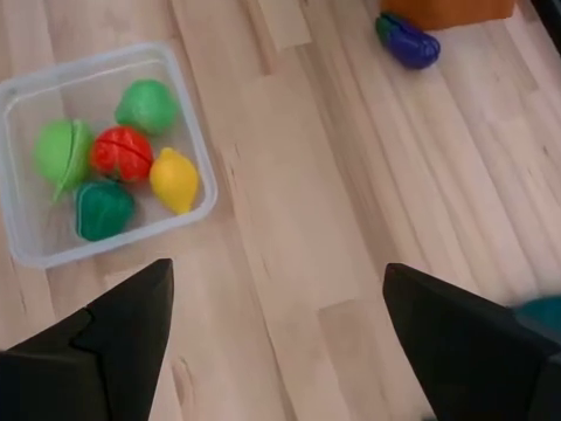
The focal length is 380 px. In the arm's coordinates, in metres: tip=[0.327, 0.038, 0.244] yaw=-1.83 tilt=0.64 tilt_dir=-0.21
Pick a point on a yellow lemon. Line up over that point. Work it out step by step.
Yellow lemon: at (175, 179)
Where the gripper would land: (264, 308)
Gap right in the picture: about -0.076 m
Gap up in the picture: about 0.108 m
Picture right, in the arm's axes = (cos(yaw), sin(yaw)) = (cos(-1.83), sin(-1.83)) = (-0.256, -0.967)
Picture up, in the arm's axes = (-sin(yaw), cos(yaw)) = (0.967, -0.256)
Move = gap right * picture right + gap up * picture up = -0.076 * (-0.256, -0.967) + 0.108 * (0.967, -0.256) = (0.124, 0.046) m
Target = tip + move = (0.327, 0.038) + (0.124, 0.046) = (0.451, 0.084) m
Length of the move = sqrt(0.124^2 + 0.046^2) = 0.132 m
Already lined up (within 0.02 m)? 0.132 >= 0.02, so no
